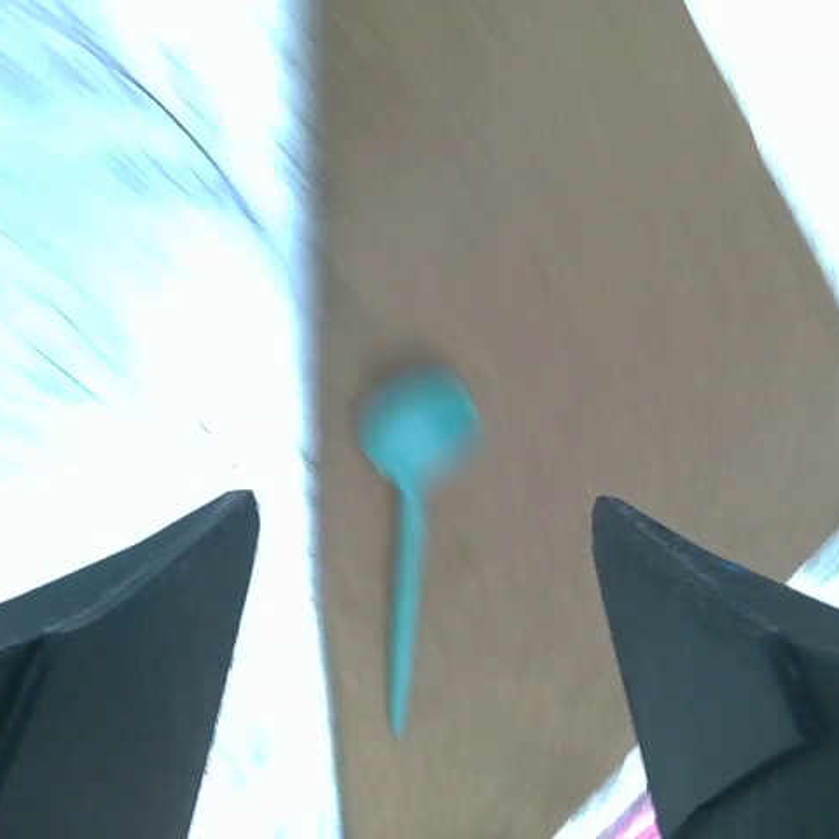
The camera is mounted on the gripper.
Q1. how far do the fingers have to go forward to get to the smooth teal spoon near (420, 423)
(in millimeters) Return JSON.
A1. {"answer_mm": 81}

